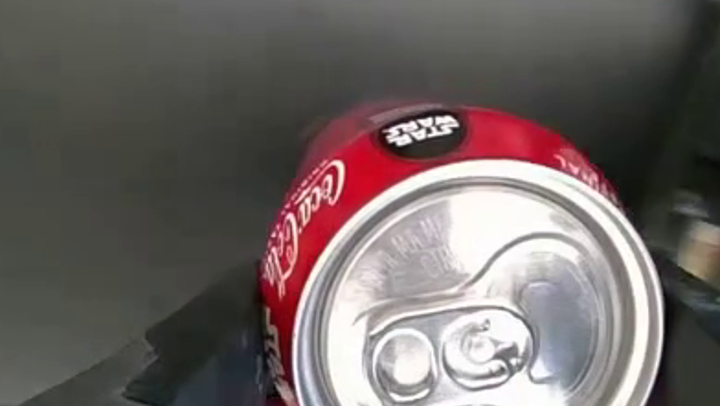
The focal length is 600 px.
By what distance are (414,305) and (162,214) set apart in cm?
15.5

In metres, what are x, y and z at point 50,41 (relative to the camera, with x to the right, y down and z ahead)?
(-0.103, -0.054, 0.197)

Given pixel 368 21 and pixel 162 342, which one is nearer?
pixel 162 342

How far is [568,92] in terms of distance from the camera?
0.20 meters

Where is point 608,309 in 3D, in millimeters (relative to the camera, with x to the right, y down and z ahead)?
(36, 15, 87)

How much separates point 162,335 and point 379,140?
0.04 meters

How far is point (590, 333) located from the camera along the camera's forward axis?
0.08 meters

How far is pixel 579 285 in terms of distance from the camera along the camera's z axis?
0.08 metres

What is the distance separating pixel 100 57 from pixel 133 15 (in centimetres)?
1.8

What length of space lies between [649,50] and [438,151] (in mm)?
157

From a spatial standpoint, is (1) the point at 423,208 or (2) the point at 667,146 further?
(2) the point at 667,146

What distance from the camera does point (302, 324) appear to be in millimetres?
77

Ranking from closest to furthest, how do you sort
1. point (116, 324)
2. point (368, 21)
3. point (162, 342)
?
point (162, 342), point (368, 21), point (116, 324)

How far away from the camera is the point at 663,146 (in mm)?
208

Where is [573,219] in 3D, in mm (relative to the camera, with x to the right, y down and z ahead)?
(29, 2, 79)

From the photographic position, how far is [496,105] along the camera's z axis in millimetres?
204

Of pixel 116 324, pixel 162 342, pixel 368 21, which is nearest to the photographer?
pixel 162 342

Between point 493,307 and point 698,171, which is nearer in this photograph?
point 493,307

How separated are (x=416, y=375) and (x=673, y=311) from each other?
0.123ft

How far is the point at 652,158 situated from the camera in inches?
8.25

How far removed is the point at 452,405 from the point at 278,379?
25 millimetres

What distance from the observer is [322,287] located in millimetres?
77

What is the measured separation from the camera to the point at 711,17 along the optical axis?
0.647 feet
